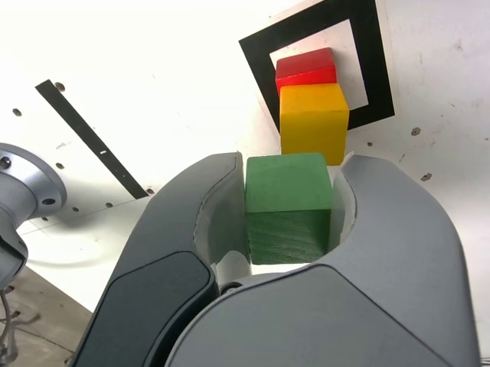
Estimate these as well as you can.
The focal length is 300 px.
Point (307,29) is 0.0 cm above the table.
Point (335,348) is 22.2 cm above the table.
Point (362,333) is 21.9 cm above the table.
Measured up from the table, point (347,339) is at 22.0 cm.
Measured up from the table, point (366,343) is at 22.1 cm.
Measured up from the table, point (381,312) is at 21.5 cm.
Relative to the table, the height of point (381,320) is 21.7 cm.
